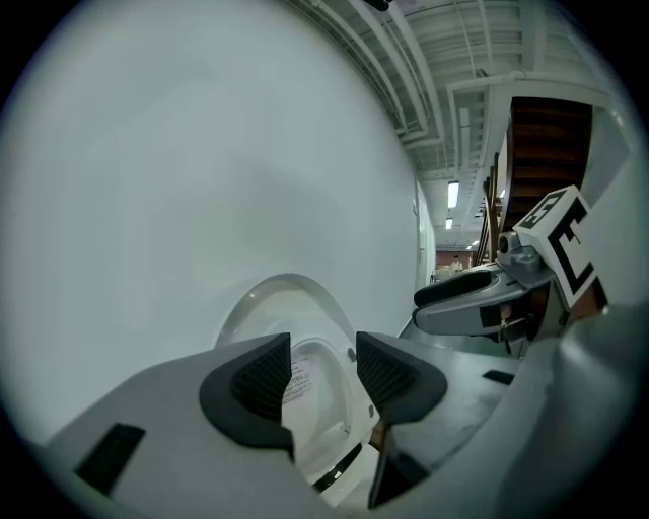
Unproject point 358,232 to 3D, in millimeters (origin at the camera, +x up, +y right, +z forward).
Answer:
(115, 150, 645)

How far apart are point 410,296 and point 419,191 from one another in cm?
160.0

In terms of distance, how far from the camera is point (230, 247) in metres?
0.28

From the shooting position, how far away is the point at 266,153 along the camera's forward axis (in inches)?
12.56

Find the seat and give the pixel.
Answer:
(331, 432)

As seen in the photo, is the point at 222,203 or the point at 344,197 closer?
the point at 222,203

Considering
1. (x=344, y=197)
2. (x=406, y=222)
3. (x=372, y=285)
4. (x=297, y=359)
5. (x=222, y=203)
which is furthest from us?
(x=406, y=222)

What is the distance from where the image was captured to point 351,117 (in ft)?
2.03

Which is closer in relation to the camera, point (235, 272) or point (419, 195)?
point (235, 272)

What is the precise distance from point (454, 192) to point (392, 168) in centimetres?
226.7

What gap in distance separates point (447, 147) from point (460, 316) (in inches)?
99.93

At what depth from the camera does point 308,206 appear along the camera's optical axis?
0.43 meters

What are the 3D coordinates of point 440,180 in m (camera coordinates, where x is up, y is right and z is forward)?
(1.347, 2.005, 2.094)

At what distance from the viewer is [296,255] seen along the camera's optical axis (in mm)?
398

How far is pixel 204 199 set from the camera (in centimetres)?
23.2

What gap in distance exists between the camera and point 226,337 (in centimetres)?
21.4

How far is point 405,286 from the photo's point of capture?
4.436 feet

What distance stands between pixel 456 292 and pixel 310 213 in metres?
0.39
